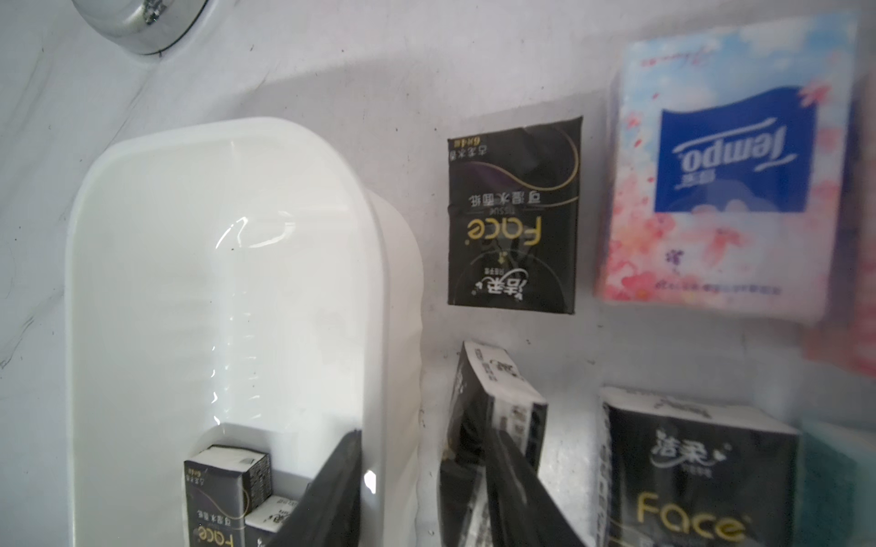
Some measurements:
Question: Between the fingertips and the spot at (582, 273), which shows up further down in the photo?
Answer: the fingertips

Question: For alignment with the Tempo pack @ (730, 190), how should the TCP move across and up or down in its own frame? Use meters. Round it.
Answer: right by 0.08 m / up by 0.07 m

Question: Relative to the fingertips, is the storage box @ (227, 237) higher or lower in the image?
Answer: higher

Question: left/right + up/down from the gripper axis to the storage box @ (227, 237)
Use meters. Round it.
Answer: left by 0.12 m / up by 0.03 m

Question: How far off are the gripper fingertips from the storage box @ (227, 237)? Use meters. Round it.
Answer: roughly 0.16 m

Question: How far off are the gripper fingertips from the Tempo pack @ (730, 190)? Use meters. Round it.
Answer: roughly 0.11 m

